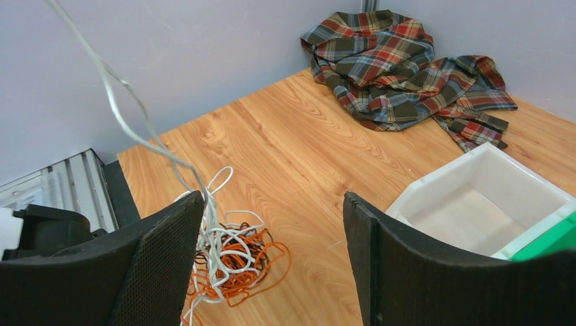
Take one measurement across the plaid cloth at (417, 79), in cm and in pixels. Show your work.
Physical size ≈ 45.3 cm
Edge pixels: (305, 48), (516, 107)
Size in the image = √((516 - 305)² + (107 - 48)²) = 219 px
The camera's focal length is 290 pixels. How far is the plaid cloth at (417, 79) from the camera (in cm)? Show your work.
Distance = focal length · physical size / size in the image = 290 · 45.3 / 219 = 60.0 cm
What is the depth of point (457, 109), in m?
0.542
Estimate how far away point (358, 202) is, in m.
0.127
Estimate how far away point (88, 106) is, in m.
0.524
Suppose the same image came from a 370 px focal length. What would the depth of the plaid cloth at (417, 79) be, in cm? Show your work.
Distance = focal length · physical size / size in the image = 370 · 45.3 / 219 = 76.5 cm
